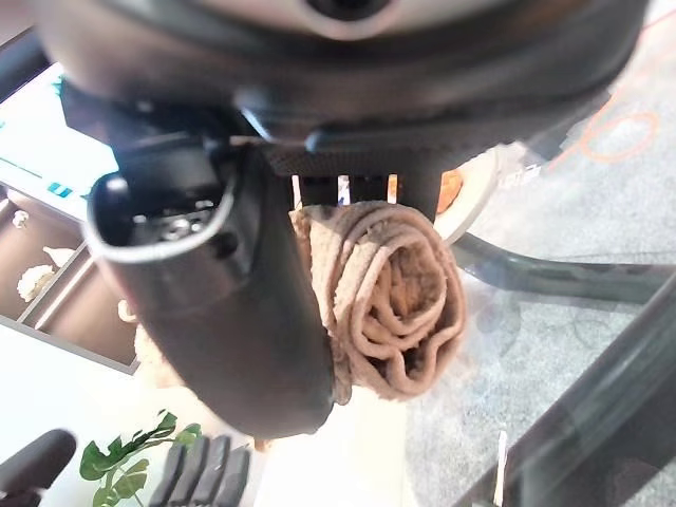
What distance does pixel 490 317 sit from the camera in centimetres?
33.0

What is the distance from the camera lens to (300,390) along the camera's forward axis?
0.089 meters

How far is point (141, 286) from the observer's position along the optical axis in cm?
6.1

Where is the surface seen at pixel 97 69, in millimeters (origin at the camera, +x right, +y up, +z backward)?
(-38, 31, -50)

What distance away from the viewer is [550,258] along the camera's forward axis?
0.985ft

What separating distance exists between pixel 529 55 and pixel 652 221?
0.273 meters

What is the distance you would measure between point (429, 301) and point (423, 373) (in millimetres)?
21

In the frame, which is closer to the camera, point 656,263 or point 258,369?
point 258,369

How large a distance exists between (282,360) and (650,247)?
0.274 metres

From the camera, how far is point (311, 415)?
0.311 ft

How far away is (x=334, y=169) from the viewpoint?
0.243ft

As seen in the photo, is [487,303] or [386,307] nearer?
[386,307]

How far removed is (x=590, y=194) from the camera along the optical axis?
0.293 metres

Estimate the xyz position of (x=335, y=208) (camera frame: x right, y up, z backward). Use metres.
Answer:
(-0.001, 0.016, -0.094)

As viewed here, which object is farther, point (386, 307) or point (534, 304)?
point (534, 304)

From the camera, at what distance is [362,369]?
9.0cm

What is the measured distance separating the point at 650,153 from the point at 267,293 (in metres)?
0.341
